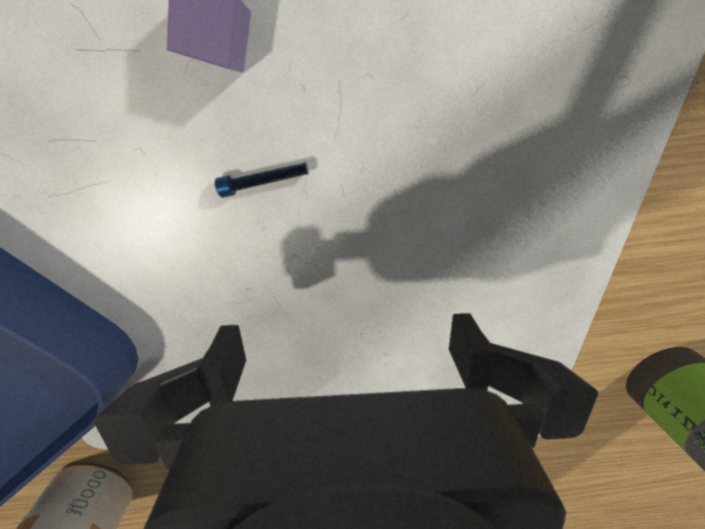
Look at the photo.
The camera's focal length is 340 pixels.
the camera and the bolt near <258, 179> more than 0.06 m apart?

yes

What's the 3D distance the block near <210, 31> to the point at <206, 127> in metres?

0.041 m

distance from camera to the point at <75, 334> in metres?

0.168 m

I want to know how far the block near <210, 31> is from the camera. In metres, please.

0.115 m

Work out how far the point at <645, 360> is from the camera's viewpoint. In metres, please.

0.220 m

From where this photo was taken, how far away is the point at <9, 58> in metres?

0.133 m

